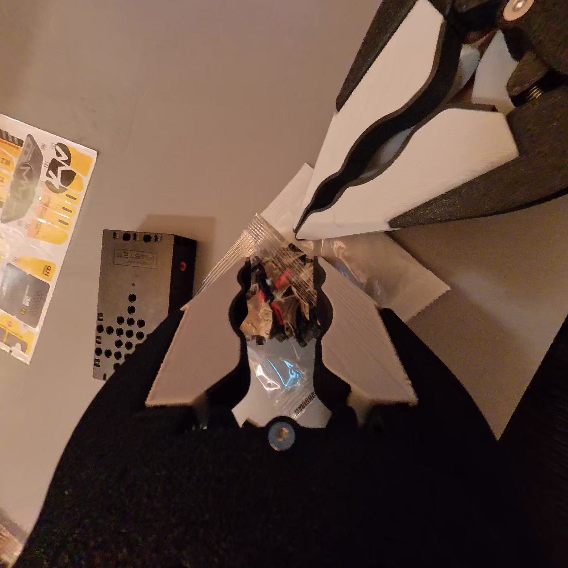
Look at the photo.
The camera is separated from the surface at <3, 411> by 21.5 centimetres.
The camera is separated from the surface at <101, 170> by 19.1 centimetres.
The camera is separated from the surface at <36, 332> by 20.6 centimetres.
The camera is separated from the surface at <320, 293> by 10.5 centimetres.
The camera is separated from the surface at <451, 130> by 7.6 centimetres.
